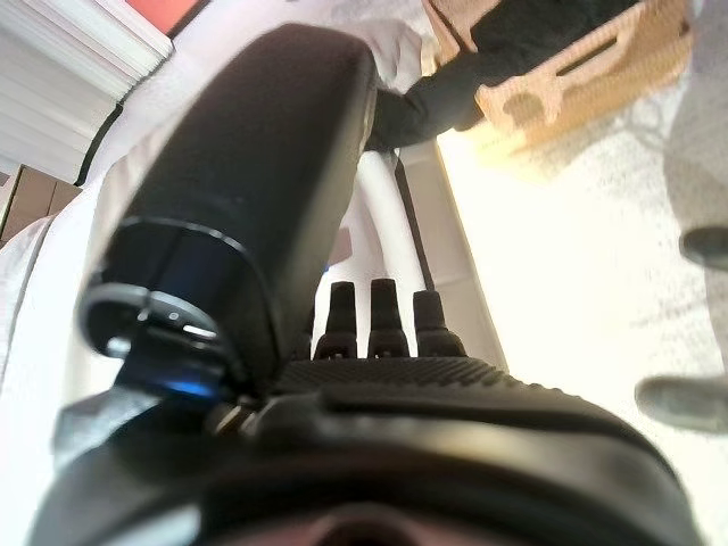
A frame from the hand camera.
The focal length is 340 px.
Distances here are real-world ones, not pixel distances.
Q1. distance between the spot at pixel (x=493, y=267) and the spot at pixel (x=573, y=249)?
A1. Best guess: 14.1 cm.

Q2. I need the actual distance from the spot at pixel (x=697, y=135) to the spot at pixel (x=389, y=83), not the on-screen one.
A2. Approximately 55.1 cm.

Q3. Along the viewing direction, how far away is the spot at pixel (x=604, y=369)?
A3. Roughly 57.2 cm from the viewpoint.

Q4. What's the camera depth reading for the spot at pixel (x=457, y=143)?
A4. 72.1 cm or so.

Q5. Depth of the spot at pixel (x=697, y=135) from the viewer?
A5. Looks like 59.8 cm.

